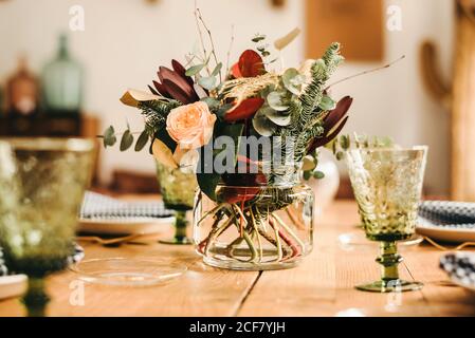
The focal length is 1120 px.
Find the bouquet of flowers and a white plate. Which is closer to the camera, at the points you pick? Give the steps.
Bouquet of flowers: pixel (233, 128), depth ≈ 124.6 cm
White plate: pixel (125, 225), depth ≈ 154.0 cm
Depths: 124.6 < 154.0
Closer: bouquet of flowers
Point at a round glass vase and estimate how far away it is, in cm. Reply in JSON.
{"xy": [254, 226], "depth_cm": 129.1}
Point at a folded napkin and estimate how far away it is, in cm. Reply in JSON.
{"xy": [120, 208], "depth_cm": 169.0}
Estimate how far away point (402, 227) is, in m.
1.21
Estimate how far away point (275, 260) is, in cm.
130.4
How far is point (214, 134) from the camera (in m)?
1.26
